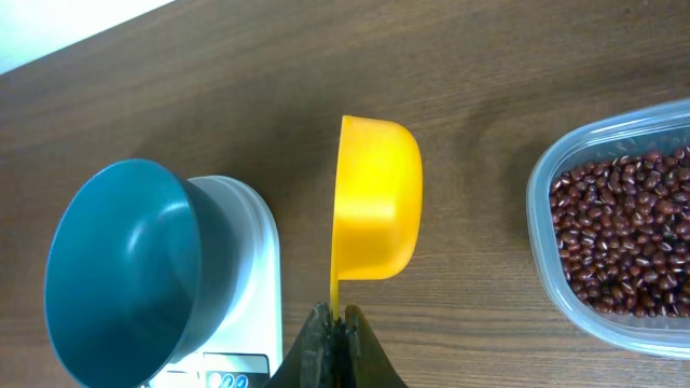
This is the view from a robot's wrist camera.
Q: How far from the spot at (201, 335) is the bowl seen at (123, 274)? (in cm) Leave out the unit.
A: 13.2
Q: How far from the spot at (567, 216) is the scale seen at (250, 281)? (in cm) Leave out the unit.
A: 23.2
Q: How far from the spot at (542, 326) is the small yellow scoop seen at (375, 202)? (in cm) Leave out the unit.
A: 20.4
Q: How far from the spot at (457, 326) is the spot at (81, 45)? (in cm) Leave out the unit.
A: 63.8
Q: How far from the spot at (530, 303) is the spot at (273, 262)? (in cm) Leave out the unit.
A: 20.2
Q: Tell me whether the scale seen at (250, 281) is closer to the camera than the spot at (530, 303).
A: Nope.
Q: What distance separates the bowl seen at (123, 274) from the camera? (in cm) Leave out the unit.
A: 32.2
